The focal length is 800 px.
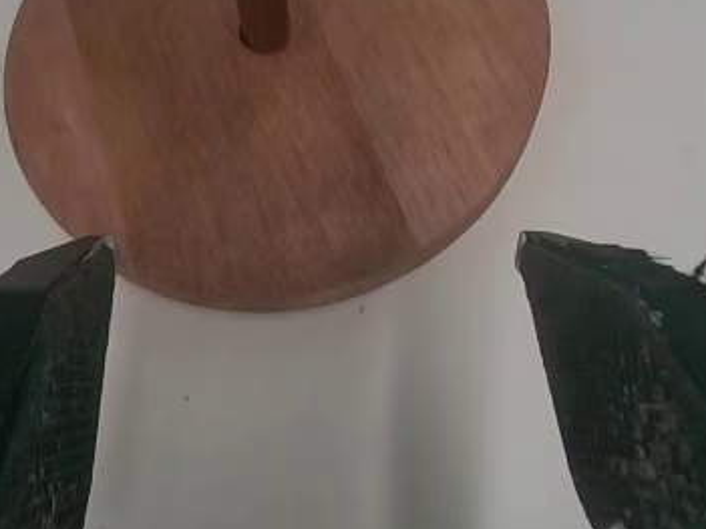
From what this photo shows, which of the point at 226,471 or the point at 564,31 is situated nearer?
the point at 226,471

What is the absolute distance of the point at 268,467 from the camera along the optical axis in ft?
0.558

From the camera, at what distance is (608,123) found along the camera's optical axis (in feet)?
0.628

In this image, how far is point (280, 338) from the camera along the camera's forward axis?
17.9 cm

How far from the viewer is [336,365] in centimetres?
17.6

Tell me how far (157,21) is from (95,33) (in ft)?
0.055

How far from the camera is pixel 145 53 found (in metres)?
0.193

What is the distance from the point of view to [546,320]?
10.3 cm

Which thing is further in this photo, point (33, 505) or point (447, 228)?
point (447, 228)

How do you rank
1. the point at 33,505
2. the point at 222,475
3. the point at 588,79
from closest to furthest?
the point at 33,505
the point at 222,475
the point at 588,79

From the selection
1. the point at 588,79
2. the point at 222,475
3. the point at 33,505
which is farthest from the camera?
the point at 588,79

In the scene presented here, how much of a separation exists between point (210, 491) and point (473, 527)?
0.175 feet

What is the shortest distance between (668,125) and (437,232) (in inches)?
2.44

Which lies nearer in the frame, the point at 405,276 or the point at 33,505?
the point at 33,505

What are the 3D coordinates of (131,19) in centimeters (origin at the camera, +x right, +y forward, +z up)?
(-5.7, 19.7, 6.4)

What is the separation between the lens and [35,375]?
6.8cm

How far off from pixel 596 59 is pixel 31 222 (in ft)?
0.475

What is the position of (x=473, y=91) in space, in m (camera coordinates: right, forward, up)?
(0.028, 0.185, 0.040)

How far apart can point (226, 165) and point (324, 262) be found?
33 millimetres

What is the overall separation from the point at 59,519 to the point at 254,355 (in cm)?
10.4

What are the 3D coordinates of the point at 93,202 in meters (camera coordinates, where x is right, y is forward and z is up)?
(-0.061, 0.181, 0.014)

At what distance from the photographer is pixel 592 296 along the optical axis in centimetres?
8.7

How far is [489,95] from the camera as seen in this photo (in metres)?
0.185
